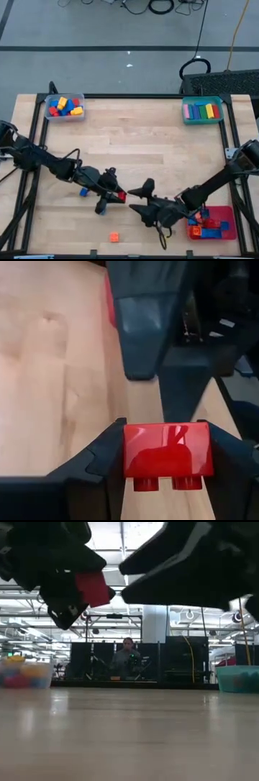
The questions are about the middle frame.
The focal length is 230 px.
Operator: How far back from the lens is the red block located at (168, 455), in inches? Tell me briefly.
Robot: That's 3.3 in.
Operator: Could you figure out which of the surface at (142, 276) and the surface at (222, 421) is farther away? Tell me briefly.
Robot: That's the surface at (222, 421).
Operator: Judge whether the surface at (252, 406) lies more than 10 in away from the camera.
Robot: Yep.
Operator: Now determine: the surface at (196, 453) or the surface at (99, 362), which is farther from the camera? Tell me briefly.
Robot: The surface at (99, 362) sits farther back.
